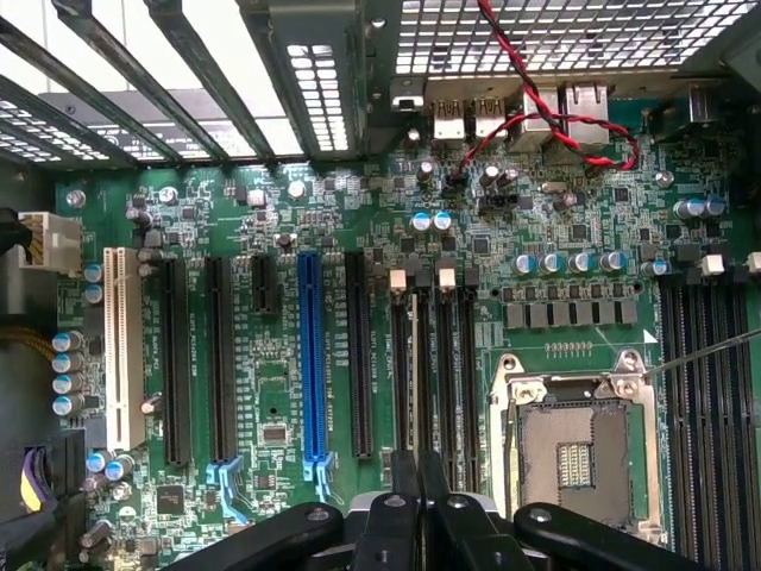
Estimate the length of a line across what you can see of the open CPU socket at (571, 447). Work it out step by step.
Actual size: about 7.7 cm
Edges: (490, 451), (657, 444)
Apparent size = sqrt((657 - 490)^2 + (451 - 444)^2) = 167 px
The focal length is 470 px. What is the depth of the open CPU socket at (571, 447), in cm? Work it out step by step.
Distance from the camera = focal length * actual size / apparent size = 470 * 7.7 / 167 = 21.7 cm
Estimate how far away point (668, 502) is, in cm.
21.1
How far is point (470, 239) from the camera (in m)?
0.21
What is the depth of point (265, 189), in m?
0.21
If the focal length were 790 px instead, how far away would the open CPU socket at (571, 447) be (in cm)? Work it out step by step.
Distance from the camera = focal length * actual size / apparent size = 790 * 7.7 / 167 = 36.4 cm
